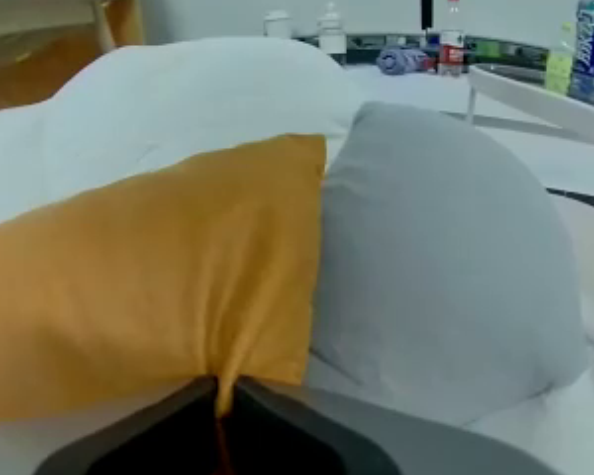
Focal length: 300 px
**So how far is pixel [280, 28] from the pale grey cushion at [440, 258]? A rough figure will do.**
36 inches.

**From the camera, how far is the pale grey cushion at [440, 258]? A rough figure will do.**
7 inches.

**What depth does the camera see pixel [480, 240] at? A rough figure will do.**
7 inches.

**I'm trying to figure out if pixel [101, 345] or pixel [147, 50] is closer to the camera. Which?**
Pixel [101, 345].

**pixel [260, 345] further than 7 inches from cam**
No.

